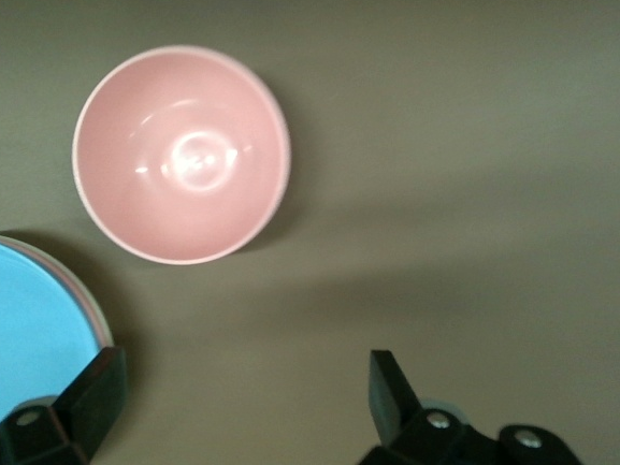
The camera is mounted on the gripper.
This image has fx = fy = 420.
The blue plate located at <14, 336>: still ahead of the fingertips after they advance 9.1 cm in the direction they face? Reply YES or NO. YES
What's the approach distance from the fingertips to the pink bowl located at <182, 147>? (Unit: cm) 15.2 cm
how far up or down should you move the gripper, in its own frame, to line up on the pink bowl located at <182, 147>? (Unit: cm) 8.8 cm up
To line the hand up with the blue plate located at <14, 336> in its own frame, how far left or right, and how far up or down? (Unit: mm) 193 mm to the left / 57 mm down
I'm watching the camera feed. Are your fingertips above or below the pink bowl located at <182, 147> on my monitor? below
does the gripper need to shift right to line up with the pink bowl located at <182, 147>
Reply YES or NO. NO
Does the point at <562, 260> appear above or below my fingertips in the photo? above
